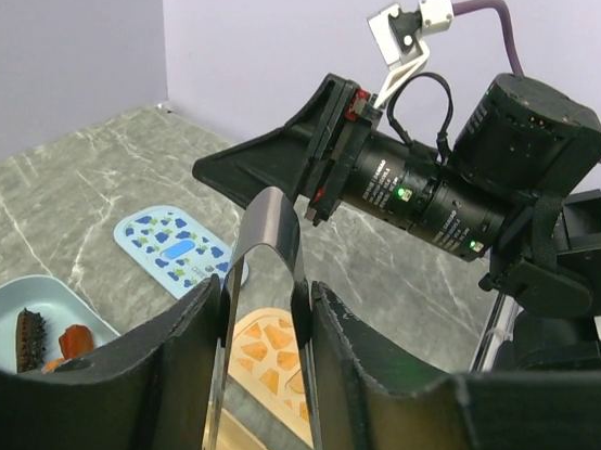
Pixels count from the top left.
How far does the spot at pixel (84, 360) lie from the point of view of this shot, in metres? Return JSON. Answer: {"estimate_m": 0.075}
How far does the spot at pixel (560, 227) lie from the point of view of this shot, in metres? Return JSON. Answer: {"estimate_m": 0.277}
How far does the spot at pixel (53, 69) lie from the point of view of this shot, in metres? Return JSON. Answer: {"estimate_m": 0.641}
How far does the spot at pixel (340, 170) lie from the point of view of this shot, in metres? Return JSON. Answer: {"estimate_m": 0.281}
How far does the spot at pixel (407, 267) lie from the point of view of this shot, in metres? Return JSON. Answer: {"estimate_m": 0.583}
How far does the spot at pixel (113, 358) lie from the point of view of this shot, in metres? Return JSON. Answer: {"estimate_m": 0.076}
